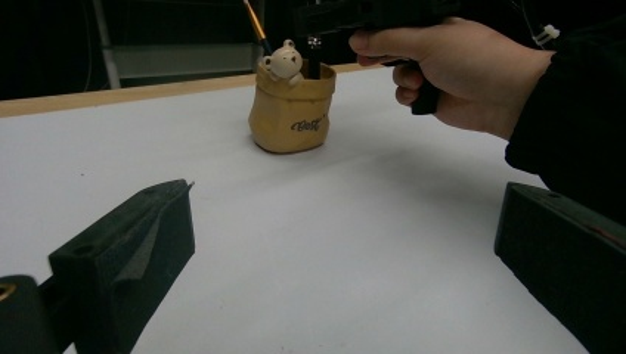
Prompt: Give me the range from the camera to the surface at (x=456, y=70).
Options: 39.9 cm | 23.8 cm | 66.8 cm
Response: 23.8 cm

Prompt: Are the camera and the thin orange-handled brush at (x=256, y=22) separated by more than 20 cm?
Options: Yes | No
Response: Yes

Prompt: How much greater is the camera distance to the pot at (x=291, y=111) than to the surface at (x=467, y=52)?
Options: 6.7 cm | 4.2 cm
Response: 6.7 cm

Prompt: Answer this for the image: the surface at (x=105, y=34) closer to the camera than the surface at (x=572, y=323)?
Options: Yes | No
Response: No

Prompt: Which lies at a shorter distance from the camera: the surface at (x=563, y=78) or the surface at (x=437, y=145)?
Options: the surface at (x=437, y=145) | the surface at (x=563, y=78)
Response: the surface at (x=563, y=78)

